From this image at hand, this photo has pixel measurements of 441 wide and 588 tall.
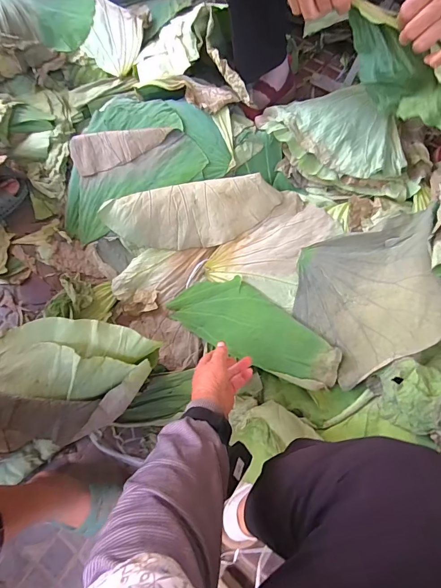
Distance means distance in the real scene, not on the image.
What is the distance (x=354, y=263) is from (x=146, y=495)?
53.3 cm

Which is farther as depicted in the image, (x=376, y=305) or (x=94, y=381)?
(x=376, y=305)

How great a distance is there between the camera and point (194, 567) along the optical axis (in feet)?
0.806

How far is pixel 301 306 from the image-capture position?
64.2 centimetres

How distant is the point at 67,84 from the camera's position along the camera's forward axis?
0.951m

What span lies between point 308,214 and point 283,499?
1.750 ft

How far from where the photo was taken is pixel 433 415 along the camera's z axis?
489mm

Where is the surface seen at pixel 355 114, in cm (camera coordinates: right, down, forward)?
(29.4, -39.1, 76.9)

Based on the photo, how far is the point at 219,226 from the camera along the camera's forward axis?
70.9 centimetres

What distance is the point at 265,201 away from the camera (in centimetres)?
72.8

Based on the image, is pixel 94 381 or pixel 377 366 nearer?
pixel 94 381

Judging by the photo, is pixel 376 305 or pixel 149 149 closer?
pixel 376 305

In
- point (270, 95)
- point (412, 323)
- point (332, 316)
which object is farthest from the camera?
point (270, 95)

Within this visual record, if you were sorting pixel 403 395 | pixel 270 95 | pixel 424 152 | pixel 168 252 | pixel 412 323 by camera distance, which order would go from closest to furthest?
pixel 403 395, pixel 412 323, pixel 168 252, pixel 424 152, pixel 270 95

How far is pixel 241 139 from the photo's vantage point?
0.755 meters

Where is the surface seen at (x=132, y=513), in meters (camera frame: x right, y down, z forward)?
(-0.068, 0.169, 0.272)

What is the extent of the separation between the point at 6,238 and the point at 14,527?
22.35 inches

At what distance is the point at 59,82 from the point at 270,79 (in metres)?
0.561

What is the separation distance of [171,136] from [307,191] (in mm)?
316

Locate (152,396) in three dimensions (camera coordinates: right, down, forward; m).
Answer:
(-0.125, 0.189, 0.648)

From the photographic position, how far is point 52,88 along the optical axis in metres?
0.921

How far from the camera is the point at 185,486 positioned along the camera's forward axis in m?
0.308

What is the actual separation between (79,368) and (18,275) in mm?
367
